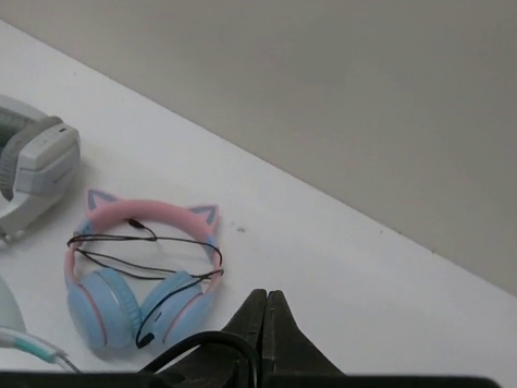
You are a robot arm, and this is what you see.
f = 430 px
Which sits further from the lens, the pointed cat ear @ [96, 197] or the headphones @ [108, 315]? the pointed cat ear
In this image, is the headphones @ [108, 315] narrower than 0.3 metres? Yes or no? yes
